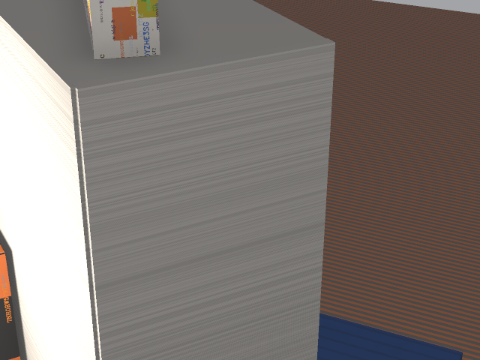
how far away is the surface at (70,159) from the camera in this shot
approximately 703 millimeters
how far away is the surface at (205,88) from the camera in this shot
approximately 708 millimeters
how far away is the surface at (384,91) from the camera in this shot
approximately 4153 millimeters
how far away is the surface at (165,328) from the camera in this shot
approximately 795 millimeters
how far away is the surface at (340,83) from the camera in this shot
approximately 4236 millimeters
how far away is the surface at (123,304) from the camera in this shot
approximately 760 millimeters
